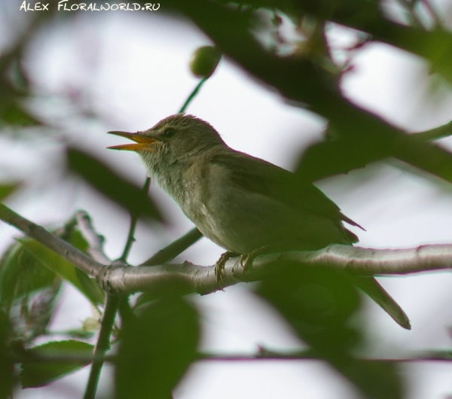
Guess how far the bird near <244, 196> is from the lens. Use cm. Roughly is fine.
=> 31 cm
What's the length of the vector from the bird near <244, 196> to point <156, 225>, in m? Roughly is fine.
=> 0.11 m
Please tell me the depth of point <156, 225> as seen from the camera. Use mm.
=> 206 mm
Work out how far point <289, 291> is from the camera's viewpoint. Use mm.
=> 150 mm
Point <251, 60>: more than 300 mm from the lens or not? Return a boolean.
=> False
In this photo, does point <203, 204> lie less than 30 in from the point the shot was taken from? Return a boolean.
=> True
